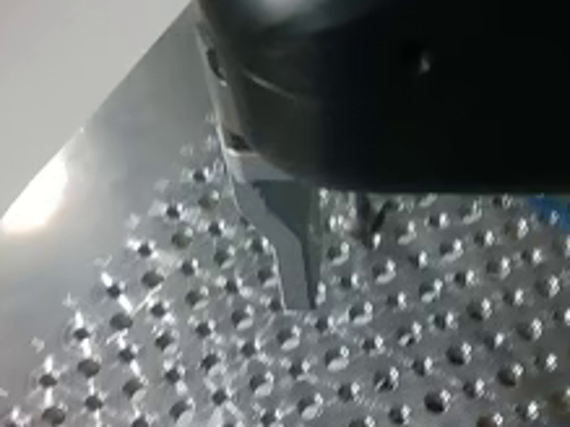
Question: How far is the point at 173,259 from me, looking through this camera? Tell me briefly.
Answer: In this image, the depth of the point at 173,259 is roughly 12.7 inches.

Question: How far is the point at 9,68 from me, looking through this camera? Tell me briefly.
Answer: In this image, the depth of the point at 9,68 is roughly 16.1 inches.

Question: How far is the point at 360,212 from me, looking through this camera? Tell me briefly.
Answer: In this image, the depth of the point at 360,212 is roughly 12.5 inches.

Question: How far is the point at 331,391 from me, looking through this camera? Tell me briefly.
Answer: In this image, the depth of the point at 331,391 is roughly 11.1 inches.

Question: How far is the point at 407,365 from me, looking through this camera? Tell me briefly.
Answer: In this image, the depth of the point at 407,365 is roughly 11.1 inches.

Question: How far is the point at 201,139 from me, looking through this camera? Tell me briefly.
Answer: In this image, the depth of the point at 201,139 is roughly 13.9 inches.

